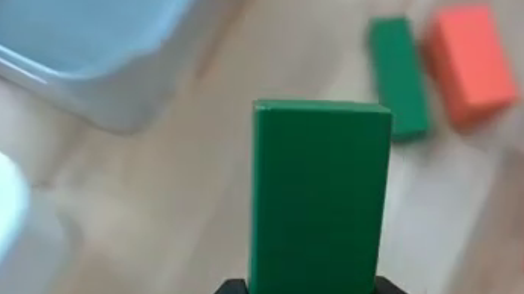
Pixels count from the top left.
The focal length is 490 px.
For the green block at (320, 138) and the salmon block at (471, 70) to be equally far from the camera by moving only the salmon block at (471, 70), should the salmon block at (471, 70) go toward the camera or away from the camera?
=> toward the camera
If the photo is trimmed a little at a time from the top, which of the green block at (320, 138) or the salmon block at (471, 70) gets cut off first?
=> the salmon block
If the wrist camera were rolled a half turn about its viewing axis before the shot, which side of the green block at (320, 138) would the salmon block at (471, 70) appear on, left or right?
=> left
A gripper sweeps horizontally across the image from the left edge to the right edge. Which does it pass first, the green block at (320, 138) or the salmon block at (471, 70)?
=> the green block
